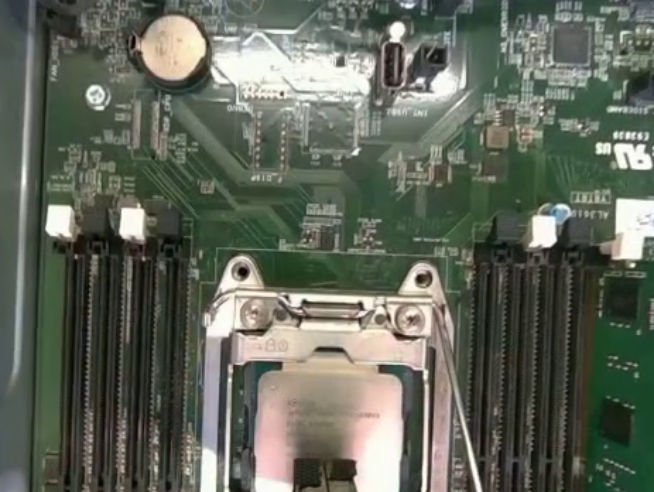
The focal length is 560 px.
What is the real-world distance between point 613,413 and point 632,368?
0.048 ft

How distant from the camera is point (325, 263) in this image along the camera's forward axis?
0.564 ft

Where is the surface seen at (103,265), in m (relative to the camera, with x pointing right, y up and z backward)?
(-0.066, -0.006, -0.163)

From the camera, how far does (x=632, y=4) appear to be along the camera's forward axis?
0.597ft

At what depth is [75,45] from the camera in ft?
0.557

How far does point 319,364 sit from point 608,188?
0.342 ft

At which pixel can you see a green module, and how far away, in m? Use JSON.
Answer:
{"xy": [627, 414], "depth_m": 0.154}

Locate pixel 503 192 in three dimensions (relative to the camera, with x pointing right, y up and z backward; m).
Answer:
(0.054, 0.016, -0.177)

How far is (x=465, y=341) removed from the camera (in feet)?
0.566

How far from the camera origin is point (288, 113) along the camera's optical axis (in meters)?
0.173

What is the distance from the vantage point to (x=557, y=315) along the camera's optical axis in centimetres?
17.2

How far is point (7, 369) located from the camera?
15.4cm

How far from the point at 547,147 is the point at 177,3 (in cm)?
12.3

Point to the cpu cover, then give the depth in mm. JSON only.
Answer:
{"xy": [324, 335], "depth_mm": 165}

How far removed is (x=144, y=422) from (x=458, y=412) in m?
0.095

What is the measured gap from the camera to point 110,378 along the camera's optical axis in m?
0.164
